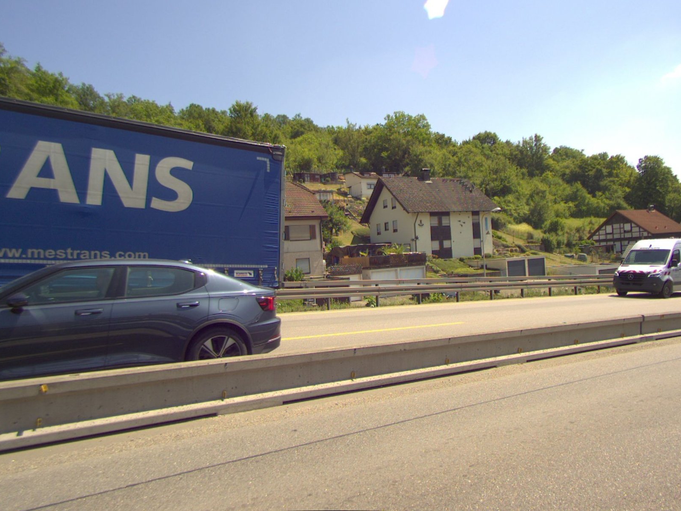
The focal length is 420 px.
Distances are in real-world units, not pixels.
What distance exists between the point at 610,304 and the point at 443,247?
120ft

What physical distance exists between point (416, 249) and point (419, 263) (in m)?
1.29

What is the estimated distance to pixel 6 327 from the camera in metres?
4.04

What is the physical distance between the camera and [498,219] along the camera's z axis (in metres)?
74.0

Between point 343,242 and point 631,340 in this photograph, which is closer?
point 631,340

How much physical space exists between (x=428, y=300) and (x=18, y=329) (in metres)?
12.9

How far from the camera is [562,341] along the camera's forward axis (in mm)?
7012

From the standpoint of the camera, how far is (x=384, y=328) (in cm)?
912

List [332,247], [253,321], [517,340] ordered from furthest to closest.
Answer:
1. [332,247]
2. [517,340]
3. [253,321]

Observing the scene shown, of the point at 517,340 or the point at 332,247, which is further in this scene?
the point at 332,247

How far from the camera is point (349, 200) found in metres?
70.6

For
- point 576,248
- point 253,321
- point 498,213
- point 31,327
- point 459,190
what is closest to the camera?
point 31,327

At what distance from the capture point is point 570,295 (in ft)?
58.5

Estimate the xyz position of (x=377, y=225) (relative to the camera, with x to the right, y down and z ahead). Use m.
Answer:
(4.94, -3.87, 55.51)

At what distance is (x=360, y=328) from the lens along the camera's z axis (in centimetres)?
900

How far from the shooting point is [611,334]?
781 cm

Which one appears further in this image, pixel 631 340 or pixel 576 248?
pixel 576 248

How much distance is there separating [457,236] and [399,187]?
9.16m

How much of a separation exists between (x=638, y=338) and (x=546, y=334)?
9.04ft

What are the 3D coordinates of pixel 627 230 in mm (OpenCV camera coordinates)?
(45520, -3791, 66765)

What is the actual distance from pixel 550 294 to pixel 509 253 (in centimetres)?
3594

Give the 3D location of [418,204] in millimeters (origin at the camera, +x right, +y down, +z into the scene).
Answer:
(9017, -5747, 48745)

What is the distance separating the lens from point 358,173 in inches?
3110
